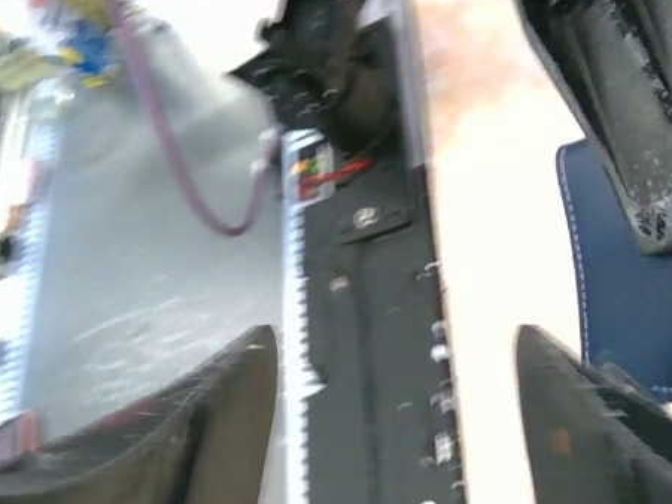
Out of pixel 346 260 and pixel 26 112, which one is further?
pixel 26 112

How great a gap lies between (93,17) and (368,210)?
520mm

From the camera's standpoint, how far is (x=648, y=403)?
94mm

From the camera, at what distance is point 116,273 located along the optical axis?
2.153ft

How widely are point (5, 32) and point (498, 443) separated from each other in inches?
25.25

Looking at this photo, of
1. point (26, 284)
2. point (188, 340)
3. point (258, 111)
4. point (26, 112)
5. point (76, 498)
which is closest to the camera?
point (76, 498)

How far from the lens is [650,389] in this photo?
0.539 feet

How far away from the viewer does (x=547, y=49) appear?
6.46 inches

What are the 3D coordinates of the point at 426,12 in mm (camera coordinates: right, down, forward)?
(77, -201, 536)

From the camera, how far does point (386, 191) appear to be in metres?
0.49

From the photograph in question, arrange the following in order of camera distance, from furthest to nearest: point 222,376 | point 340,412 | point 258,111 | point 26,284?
point 26,284
point 258,111
point 340,412
point 222,376

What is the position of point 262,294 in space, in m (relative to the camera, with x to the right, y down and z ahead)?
(-0.057, 0.034, 0.535)

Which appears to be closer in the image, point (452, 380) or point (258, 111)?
point (452, 380)

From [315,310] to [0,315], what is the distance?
1.425 ft

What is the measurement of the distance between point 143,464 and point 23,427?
63.9 centimetres

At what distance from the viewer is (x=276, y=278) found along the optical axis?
0.53 metres

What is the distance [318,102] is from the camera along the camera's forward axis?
43.8 cm

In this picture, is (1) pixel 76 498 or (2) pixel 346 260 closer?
(1) pixel 76 498

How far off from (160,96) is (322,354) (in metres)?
0.38

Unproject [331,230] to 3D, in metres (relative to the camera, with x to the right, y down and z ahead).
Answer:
(-0.002, -0.017, 0.513)

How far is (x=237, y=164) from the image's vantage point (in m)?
0.60

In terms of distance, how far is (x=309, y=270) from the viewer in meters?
0.51

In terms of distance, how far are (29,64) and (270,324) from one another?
20.62 inches
